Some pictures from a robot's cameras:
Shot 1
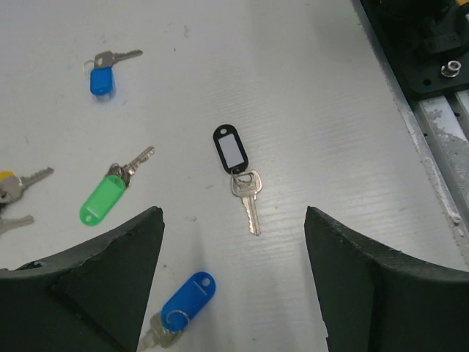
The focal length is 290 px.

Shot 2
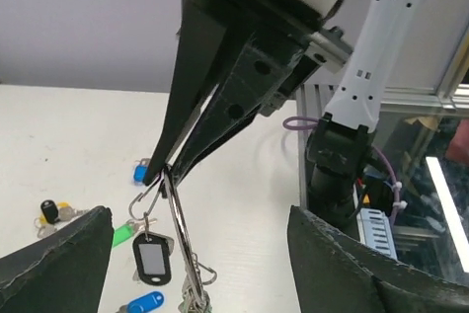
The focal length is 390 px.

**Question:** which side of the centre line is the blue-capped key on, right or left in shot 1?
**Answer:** Left

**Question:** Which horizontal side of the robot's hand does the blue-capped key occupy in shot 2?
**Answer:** Left

